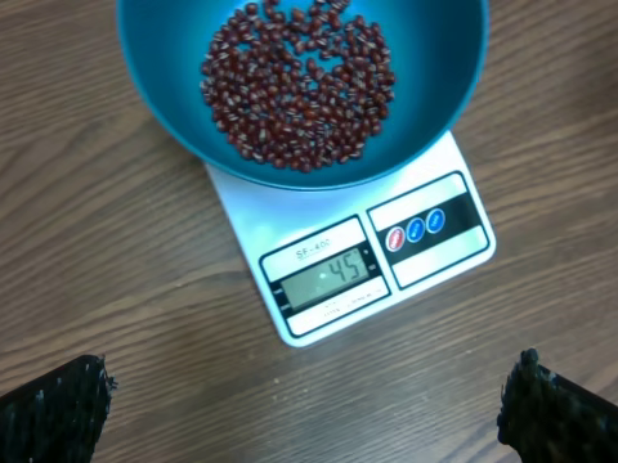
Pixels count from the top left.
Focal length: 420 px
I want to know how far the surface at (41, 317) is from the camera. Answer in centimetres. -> 26.3
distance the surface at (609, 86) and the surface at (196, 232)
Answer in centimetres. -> 31.7
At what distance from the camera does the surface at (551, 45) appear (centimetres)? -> 30.5
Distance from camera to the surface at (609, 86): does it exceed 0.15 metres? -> Yes
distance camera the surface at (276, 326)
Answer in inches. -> 10.1
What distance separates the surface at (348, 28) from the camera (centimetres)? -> 25.1
